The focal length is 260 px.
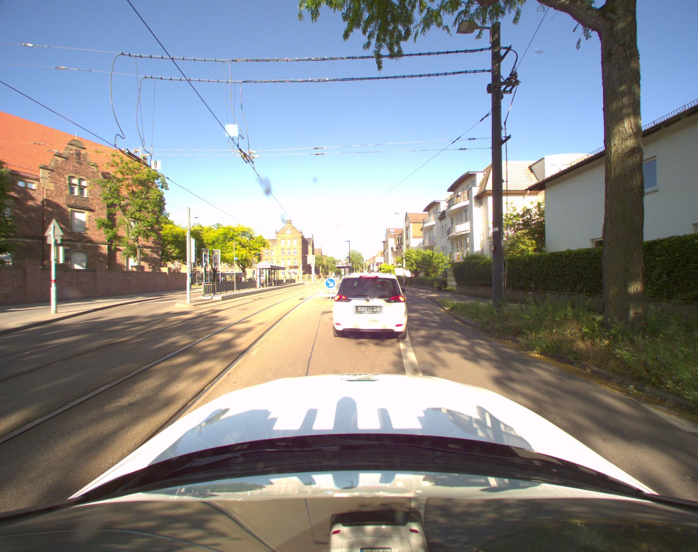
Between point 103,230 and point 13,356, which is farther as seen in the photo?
point 103,230

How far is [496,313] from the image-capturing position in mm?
7598

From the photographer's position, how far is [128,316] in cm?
1105

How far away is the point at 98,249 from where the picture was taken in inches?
1263

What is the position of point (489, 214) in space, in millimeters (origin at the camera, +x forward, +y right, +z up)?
(23451, 12159, 5266)

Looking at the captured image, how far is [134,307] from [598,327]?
18822 mm

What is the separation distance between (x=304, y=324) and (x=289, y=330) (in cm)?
91

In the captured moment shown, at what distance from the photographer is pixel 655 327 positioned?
14.3 ft

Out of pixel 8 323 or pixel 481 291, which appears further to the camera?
pixel 481 291

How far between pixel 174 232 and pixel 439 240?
52.4 meters

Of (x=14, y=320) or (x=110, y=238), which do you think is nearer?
(x=14, y=320)

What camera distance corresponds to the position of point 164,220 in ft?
109

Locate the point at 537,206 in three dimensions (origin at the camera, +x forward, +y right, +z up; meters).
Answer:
(19.42, 13.67, 4.97)

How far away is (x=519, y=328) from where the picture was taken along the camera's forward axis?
19.7ft

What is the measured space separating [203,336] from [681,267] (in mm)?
11936

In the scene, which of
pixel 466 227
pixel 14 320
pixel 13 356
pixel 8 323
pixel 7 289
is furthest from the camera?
pixel 466 227

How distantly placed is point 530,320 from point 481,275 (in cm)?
1032

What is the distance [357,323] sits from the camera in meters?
5.88

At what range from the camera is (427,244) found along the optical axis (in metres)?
36.4

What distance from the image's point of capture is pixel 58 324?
9279mm

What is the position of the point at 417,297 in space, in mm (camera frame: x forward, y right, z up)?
(18711, 4543, -1608)

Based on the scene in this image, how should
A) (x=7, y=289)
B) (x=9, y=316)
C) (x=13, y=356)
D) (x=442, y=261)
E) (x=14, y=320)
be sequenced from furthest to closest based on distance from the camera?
(x=442, y=261), (x=7, y=289), (x=9, y=316), (x=14, y=320), (x=13, y=356)

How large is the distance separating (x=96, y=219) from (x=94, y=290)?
47.8 feet
